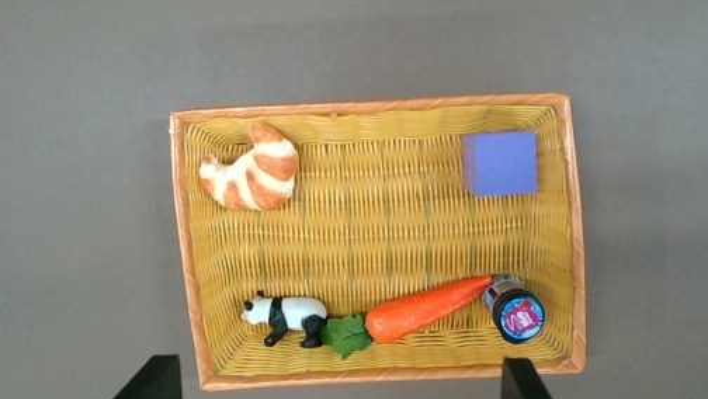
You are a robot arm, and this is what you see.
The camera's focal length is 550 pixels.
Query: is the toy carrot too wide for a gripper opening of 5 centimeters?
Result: No.
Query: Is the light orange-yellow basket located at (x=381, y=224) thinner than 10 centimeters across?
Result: No.
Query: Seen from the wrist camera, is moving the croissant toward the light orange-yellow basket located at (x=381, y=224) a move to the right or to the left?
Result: Right.
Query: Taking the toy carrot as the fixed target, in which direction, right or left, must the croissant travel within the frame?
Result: Right.
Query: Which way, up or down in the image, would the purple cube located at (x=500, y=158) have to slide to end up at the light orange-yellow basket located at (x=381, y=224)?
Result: Down.
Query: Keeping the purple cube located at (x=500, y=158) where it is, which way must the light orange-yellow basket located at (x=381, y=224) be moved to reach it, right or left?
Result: Right.
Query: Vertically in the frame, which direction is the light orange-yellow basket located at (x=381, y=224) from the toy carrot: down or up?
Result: Up.
